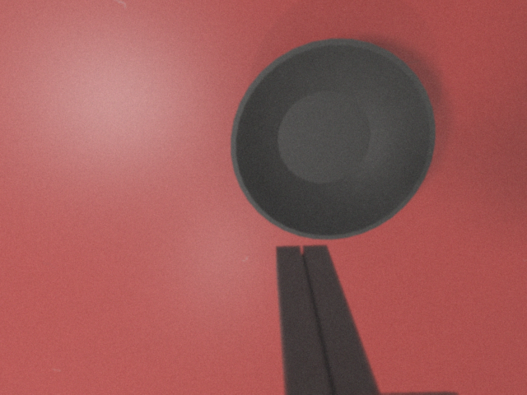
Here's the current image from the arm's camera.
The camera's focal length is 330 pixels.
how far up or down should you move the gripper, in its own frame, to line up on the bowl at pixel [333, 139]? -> 1.0 centimetres up
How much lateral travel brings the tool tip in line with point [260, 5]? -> 1.2 centimetres left
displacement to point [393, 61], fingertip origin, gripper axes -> 5.3 centimetres right / 5.5 centimetres up / 9.2 centimetres forward
